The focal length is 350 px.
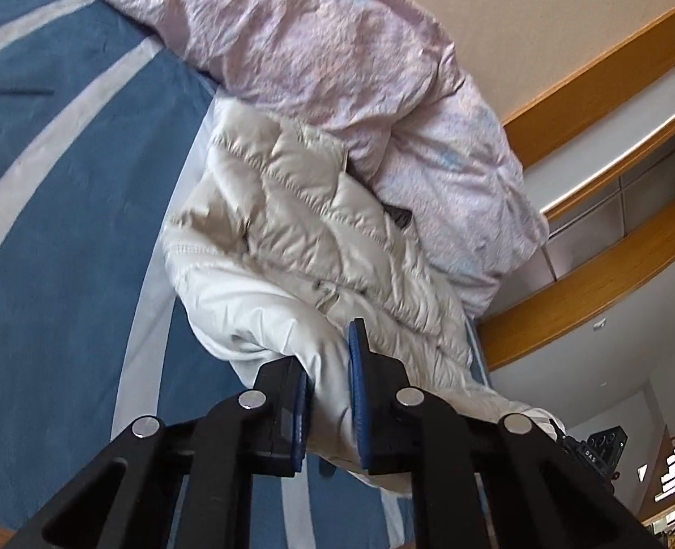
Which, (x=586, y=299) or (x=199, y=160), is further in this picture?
(x=586, y=299)

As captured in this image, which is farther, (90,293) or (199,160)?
(199,160)

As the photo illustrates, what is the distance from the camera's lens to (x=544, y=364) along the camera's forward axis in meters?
1.829

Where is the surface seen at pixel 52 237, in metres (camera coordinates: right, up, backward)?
(-0.184, 0.019, -0.169)

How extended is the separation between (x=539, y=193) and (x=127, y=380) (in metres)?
1.021

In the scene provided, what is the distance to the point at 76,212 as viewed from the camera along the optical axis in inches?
7.50

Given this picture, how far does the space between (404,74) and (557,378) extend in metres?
2.407

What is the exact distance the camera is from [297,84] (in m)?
0.433

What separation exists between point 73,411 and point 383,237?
0.392 meters

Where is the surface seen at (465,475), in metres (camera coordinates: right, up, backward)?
(0.024, -0.038, -0.055)

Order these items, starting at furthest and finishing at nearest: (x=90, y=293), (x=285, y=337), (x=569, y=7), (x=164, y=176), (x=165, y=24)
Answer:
(x=569, y=7)
(x=165, y=24)
(x=164, y=176)
(x=90, y=293)
(x=285, y=337)

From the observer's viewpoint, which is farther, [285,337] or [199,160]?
[199,160]

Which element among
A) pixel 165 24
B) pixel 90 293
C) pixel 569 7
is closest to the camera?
pixel 90 293

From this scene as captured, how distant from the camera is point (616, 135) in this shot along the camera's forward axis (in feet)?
2.285

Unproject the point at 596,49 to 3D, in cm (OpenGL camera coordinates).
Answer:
(62.6, 51.4, -52.4)

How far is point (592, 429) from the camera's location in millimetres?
3114

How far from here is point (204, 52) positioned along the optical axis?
365mm

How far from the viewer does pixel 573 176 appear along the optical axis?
811mm

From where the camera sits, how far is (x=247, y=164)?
0.326m

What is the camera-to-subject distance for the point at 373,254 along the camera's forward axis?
1.322 feet

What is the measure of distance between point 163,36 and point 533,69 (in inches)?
28.84

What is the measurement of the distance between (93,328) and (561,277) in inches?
81.03

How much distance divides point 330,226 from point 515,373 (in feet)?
6.427
